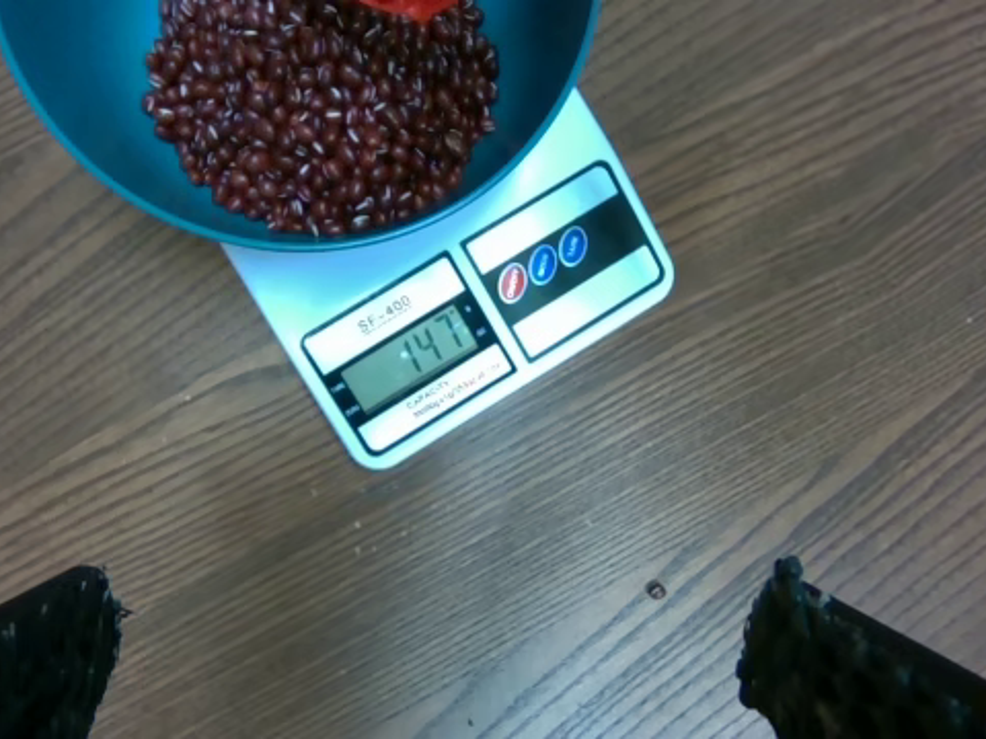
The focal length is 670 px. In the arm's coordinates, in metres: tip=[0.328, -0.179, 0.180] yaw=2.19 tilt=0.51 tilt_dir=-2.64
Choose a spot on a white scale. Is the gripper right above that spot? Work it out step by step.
White scale: pixel (426, 321)
Spot straight below the gripper: (412, 471)
Gap right in the picture ≈ 0.004 m
Gap up in the picture ≈ 0.061 m
Picture right, in the arm's axes = (cos(yaw), sin(yaw)) = (cos(2.19), sin(2.19)) = (-0.580, 0.814)
Picture up, in the arm's axes = (-sin(yaw), cos(yaw)) = (-0.814, -0.580)
Move = gap right × picture right + gap up × picture up = 0.004 × (-0.580, 0.814) + 0.061 × (-0.814, -0.580) = (-0.052, -0.032) m
Goal = tip + move = (0.328, -0.179) + (-0.052, -0.032) = (0.276, -0.211) m
Length of the move = √((-0.052)² + (-0.032)²) = 0.061 m
Lined up (within 0.02 m)? 0.061 ≥ 0.02, so no
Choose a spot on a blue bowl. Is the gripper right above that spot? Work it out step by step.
Blue bowl: pixel (74, 42)
Spot straight below the gripper: (412, 471)
Gap right in the picture ≈ -0.108 m
Gap up in the picture ≈ 0.140 m
Picture right, in the arm's axes = (cos(yaw), sin(yaw)) = (cos(2.19), sin(2.19)) = (-0.580, 0.814)
Picture up, in the arm's axes = (-sin(yaw), cos(yaw)) = (-0.814, -0.580)
Move = gap right × picture right + gap up × picture up = -0.108 × (-0.580, 0.814) + 0.140 × (-0.814, -0.580) = (-0.051, -0.169) m
Goal = tip + move = (0.328, -0.179) + (-0.051, -0.169) = (0.277, -0.348) m
Length of the move = √((-0.051)² + (-0.169)²) = 0.177 m
Lined up (within 0.02 m)? 0.177 ≥ 0.02, so no
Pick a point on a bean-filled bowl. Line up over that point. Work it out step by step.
Bean-filled bowl: pixel (298, 124)
Spot straight below the gripper: (412, 471)
Gap right in the picture ≈ -0.039 m
Gap up in the picture ≈ 0.119 m
Picture right, in the arm's axes = (cos(yaw), sin(yaw)) = (cos(2.19), sin(2.19)) = (-0.580, 0.814)
Picture up, in the arm's axes = (-sin(yaw), cos(yaw)) = (-0.814, -0.580)
Move = gap right × picture right + gap up × picture up = -0.039 × (-0.580, 0.814) + 0.119 × (-0.814, -0.580) = (-0.074, -0.101) m
Goal = tip + move = (0.328, -0.179) + (-0.074, -0.101) = (0.254, -0.280) m
Length of the move = √((-0.074)² + (-0.101)²) = 0.125 m
Lined up before moving (within 0.02 m)? 0.125 ≥ 0.02, so no
